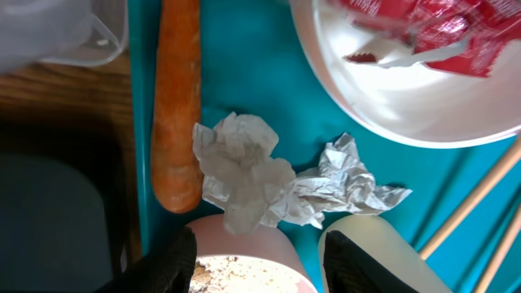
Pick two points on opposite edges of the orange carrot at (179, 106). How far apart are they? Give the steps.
True size ~ 2.2 cm
Edge pixels: (153, 106), (200, 106)
Apparent size = 200 - 153 = 47 px
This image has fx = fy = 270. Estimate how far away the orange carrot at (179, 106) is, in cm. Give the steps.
Distance = focal length * true size / apparent size = 270 * 2.2 / 47 = 12.6 cm
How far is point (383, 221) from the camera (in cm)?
18.5
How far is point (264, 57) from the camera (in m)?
0.138
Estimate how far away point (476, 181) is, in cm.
18.4
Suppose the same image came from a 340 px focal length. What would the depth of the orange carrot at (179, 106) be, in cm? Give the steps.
Distance = focal length * true size / apparent size = 340 * 2.2 / 47 = 15.9 cm
